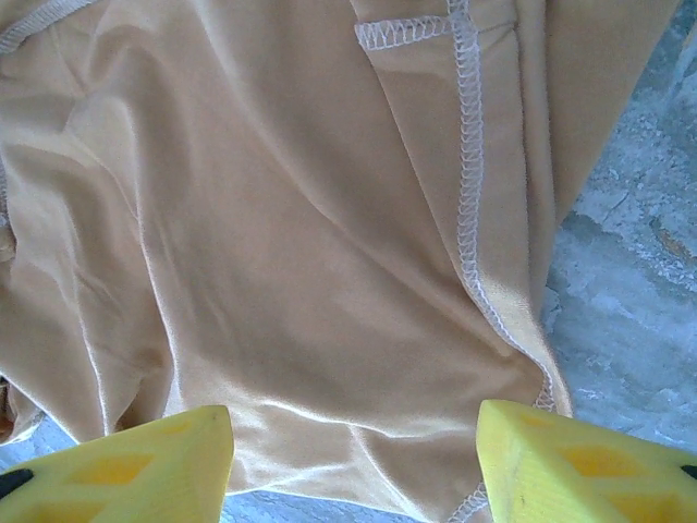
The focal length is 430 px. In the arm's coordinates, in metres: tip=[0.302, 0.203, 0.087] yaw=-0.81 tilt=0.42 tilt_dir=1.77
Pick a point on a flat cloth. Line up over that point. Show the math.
Flat cloth: at (306, 263)
Where the gripper would land: (404, 342)
Error right in the picture: about -0.034 m
Error up in the picture: about 0.024 m
Picture right, in the arm's axes = (cos(yaw), sin(yaw)) = (cos(-0.81), sin(-0.81)) = (0.689, -0.724)
Picture up, in the arm's axes = (-sin(yaw), cos(yaw)) = (0.724, 0.689)
Move = error right * picture right + error up * picture up = -0.034 * (0.689, -0.724) + 0.024 * (0.724, 0.689) = (-0.006, 0.041) m
Goal = tip + move = (0.302, 0.203) + (-0.006, 0.041) = (0.296, 0.244) m
Length of the move = sqrt((-0.006)^2 + 0.041^2) = 0.041 m
Lined up before the move (within 0.02 m)? 0.041 >= 0.02, so no
